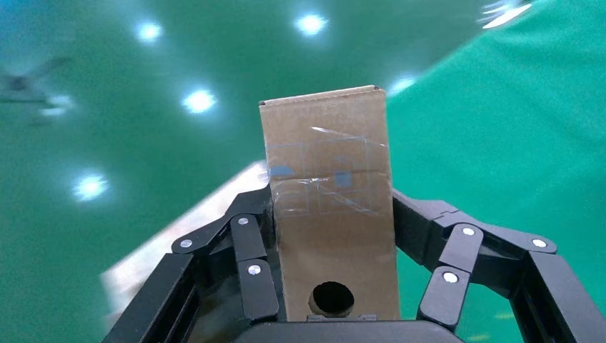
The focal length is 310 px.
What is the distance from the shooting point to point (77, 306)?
65.9 cm

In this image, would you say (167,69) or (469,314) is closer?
(469,314)

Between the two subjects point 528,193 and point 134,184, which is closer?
point 528,193

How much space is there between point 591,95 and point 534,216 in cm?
25.7

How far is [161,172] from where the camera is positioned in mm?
699

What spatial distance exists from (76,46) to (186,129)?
44.7cm

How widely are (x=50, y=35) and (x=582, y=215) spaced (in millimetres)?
1322

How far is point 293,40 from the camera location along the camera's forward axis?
72.1 cm

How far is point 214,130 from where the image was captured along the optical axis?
2.295ft

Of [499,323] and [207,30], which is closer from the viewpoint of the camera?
[499,323]

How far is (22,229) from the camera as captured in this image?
72.9 cm

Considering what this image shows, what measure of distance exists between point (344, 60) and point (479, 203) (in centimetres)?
40.0

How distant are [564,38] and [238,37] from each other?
2.267 feet

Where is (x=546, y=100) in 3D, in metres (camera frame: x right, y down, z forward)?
(0.461, -0.143, 0.585)

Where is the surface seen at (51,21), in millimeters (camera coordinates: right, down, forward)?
(-721, -442, 882)

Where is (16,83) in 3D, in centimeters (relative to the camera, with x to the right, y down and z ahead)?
(-78.6, -25.0, 84.5)

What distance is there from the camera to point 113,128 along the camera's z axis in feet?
2.469

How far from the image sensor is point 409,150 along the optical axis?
610 millimetres

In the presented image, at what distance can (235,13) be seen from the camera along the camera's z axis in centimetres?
77.0

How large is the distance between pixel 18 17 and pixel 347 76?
0.992 metres

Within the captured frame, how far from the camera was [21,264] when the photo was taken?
708 millimetres
